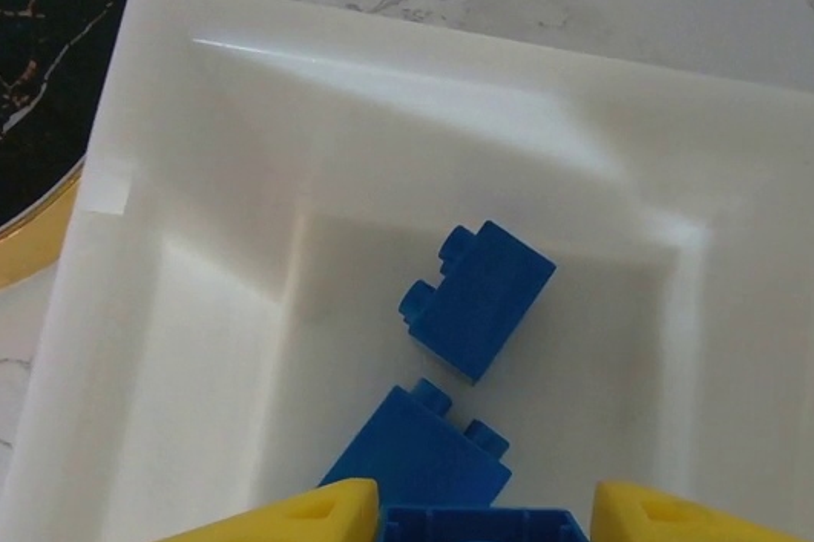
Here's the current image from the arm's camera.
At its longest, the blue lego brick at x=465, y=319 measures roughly 3.1cm.
